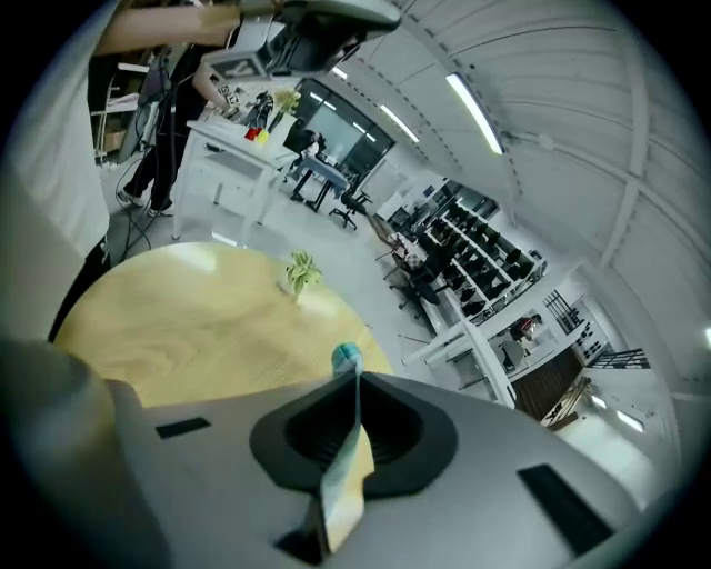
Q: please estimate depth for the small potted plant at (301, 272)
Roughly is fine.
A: About 30 cm.
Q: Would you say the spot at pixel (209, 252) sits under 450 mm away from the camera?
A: yes
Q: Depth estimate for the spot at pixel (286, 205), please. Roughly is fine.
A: The depth is 230 cm.
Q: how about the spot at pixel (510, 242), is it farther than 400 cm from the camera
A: no
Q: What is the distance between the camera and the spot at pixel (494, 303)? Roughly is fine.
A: The spot at pixel (494, 303) sits about 198 cm away.
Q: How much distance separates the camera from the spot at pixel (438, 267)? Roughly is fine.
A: 254 cm.
